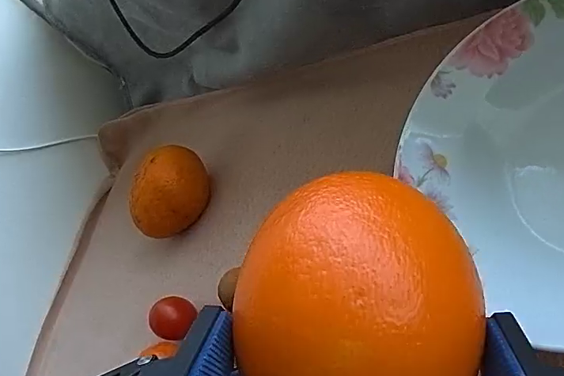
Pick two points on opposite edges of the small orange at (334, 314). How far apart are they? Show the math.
Actual span ≈ 5.7 cm
Opposite edges: (232, 309), (484, 323)
Span in pixels = √((484 − 232)² + (323 − 309)²) = 252 px
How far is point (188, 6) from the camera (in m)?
0.333
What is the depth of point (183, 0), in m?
0.327
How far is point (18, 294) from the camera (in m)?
0.433
